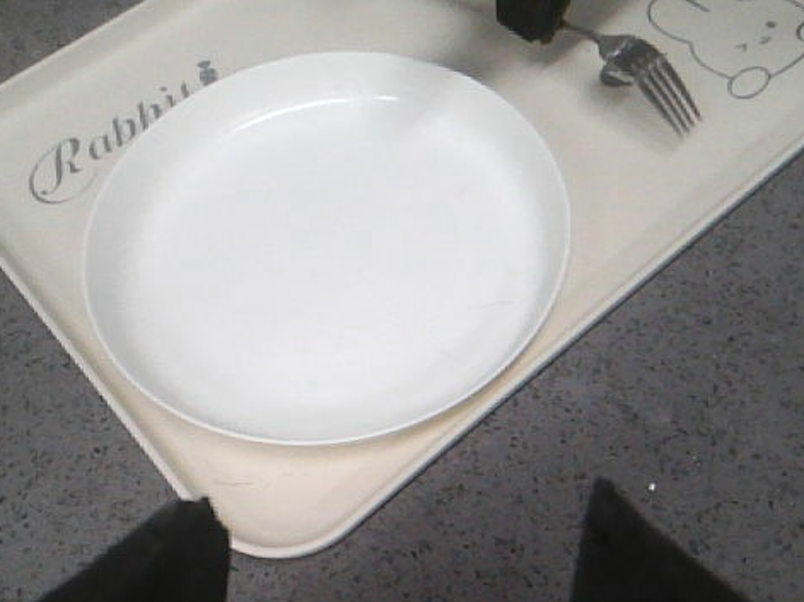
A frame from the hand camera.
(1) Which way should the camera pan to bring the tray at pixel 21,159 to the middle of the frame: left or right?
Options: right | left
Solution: left
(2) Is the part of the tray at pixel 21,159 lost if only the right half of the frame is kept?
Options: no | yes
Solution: yes
